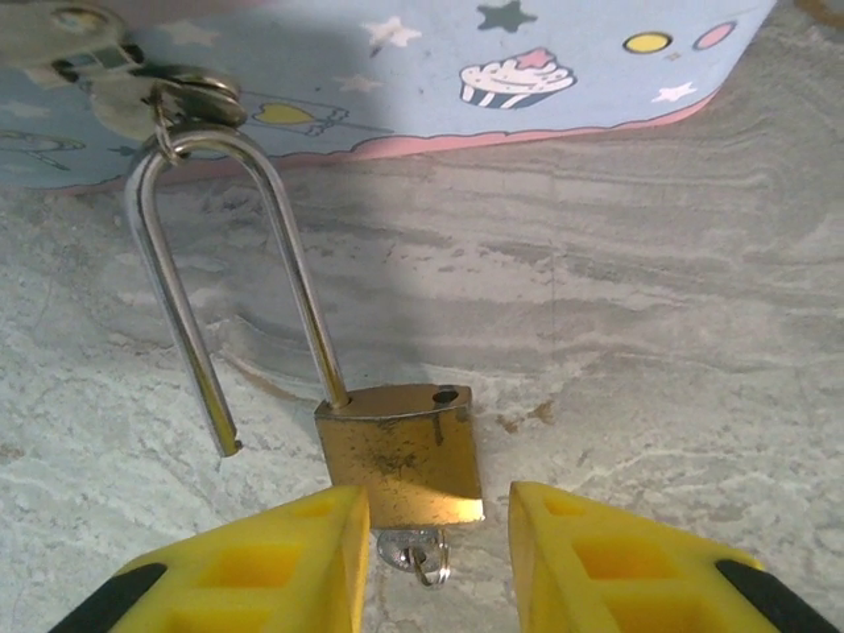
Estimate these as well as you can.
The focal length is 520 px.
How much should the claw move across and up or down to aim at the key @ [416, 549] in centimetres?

0.4 cm left, 1.6 cm down

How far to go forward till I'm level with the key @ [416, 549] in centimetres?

0.6 cm

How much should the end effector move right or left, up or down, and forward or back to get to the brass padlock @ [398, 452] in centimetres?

0.7 cm left, 0.9 cm up, 0.6 cm forward

